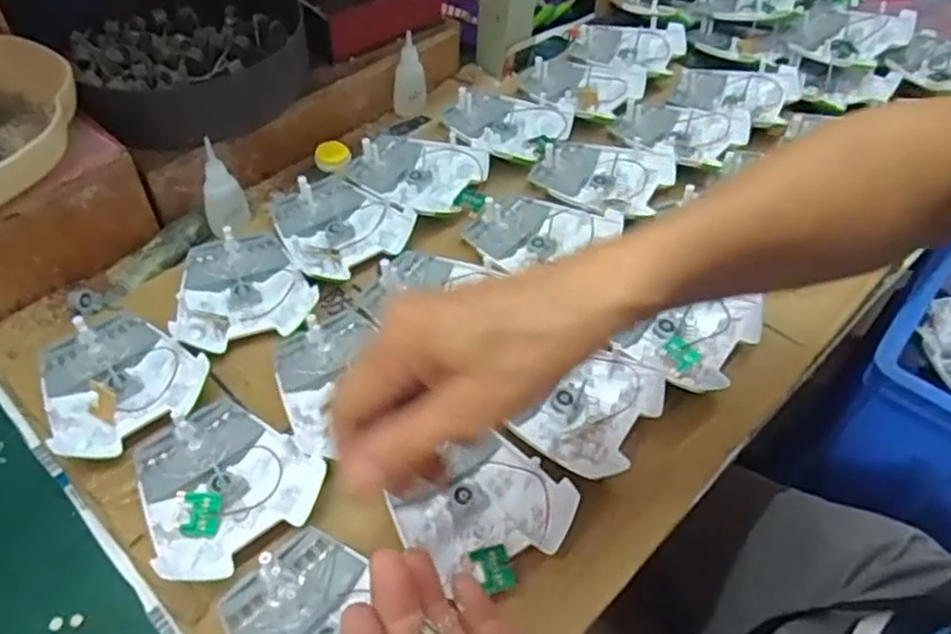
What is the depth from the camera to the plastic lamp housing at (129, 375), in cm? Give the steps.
Opposite edges: (39, 367), (210, 367)
Actual size across the line of sight ≈ 11.5 cm
Size in the image = 210 - 39 = 171 px
Focal length ≈ 700 px
Depth = focal length · actual size / size in the image = 700 · 11.5 / 171 = 47.1 cm
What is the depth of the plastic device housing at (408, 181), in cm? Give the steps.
Opposite edges: (357, 158), (482, 183)
Actual size across the line of sight ≈ 10.9 cm
Size in the image = √((482 - 357)² + (183 - 158)²) = 127 px
Depth = focal length · actual size / size in the image = 700 · 10.9 / 127 = 60.1 cm
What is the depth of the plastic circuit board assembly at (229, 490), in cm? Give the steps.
Opposite edges: (134, 465), (328, 466)
Actual size across the line of sight ≈ 11.5 cm
Size in the image = √((328 - 134)² + (466 - 465)²) = 194 px
Depth = focal length · actual size / size in the image = 700 · 11.5 / 194 = 41.5 cm
